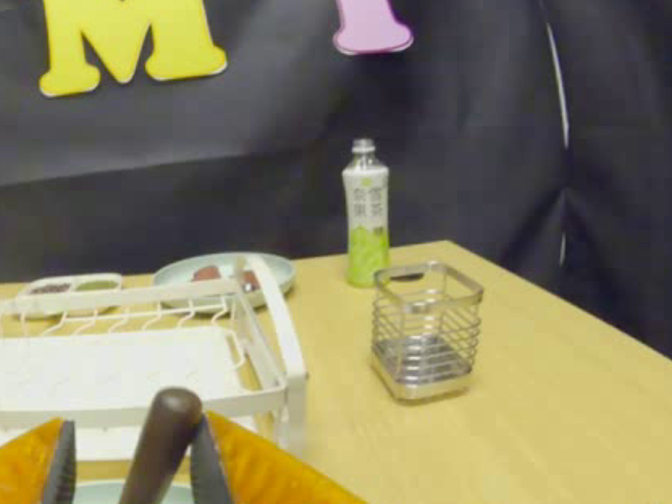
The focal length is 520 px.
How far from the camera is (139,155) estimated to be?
0.861 meters

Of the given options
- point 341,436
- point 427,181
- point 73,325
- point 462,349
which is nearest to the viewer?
point 341,436

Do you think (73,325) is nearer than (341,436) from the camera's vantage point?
No

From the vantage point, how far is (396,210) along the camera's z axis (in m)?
1.016

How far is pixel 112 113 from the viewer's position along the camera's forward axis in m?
0.831

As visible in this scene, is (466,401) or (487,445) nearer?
(487,445)

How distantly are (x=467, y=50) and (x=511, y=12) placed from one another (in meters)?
0.174

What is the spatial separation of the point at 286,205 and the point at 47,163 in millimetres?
449

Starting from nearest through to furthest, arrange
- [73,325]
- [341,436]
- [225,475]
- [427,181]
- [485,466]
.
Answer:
[225,475] → [485,466] → [341,436] → [73,325] → [427,181]

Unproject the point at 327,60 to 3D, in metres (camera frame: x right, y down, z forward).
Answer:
(0.005, -0.401, 0.918)

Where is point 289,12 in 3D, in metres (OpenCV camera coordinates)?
(-0.053, -0.508, 0.883)

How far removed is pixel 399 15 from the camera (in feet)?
3.077

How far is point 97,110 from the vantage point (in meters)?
0.822

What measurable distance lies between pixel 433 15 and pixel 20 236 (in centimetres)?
96.3

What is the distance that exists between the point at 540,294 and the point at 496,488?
381 millimetres

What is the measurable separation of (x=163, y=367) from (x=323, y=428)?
7.02 inches

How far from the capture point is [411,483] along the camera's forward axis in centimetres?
30.7

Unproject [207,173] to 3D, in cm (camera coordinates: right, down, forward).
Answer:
(-22.7, -16.1, 90.3)

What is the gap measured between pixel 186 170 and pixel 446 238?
537 millimetres

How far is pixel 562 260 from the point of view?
1116mm

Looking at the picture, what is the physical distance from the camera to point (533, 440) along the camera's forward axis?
1.133ft

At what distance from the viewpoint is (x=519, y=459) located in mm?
323

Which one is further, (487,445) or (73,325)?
(73,325)
